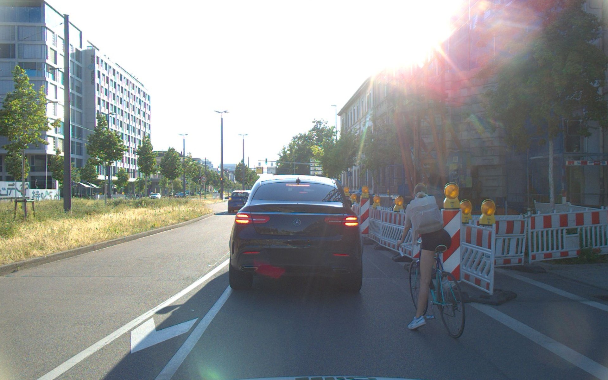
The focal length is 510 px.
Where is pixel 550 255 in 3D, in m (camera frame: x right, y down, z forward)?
(4.95, 1.34, 10.47)

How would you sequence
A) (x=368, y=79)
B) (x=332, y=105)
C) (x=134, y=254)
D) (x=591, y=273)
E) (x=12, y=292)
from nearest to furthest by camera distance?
1. (x=12, y=292)
2. (x=591, y=273)
3. (x=134, y=254)
4. (x=368, y=79)
5. (x=332, y=105)

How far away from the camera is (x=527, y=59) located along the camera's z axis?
11.5 metres

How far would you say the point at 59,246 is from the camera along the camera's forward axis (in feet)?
37.7

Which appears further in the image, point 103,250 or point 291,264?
point 103,250

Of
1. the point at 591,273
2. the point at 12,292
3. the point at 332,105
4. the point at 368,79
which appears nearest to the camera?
the point at 12,292

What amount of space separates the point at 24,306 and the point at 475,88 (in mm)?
14183

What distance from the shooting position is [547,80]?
11076mm

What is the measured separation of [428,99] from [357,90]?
140 feet

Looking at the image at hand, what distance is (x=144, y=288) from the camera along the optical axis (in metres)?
7.87

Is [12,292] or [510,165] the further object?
[510,165]

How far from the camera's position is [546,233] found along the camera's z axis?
454 inches

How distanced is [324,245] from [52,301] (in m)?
3.73

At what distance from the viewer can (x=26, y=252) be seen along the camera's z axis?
1013 cm

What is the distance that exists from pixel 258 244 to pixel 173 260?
14.6 feet

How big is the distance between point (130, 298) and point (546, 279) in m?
7.04

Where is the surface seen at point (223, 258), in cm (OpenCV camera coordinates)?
(-189, 150, 1128)

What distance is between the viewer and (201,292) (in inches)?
301

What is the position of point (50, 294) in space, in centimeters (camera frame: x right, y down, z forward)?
(-369, 146, 730)

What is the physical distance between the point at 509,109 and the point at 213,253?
25.4 feet

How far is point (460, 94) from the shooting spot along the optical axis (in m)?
17.1

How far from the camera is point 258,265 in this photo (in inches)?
274

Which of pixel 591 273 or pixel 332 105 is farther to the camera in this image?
pixel 332 105
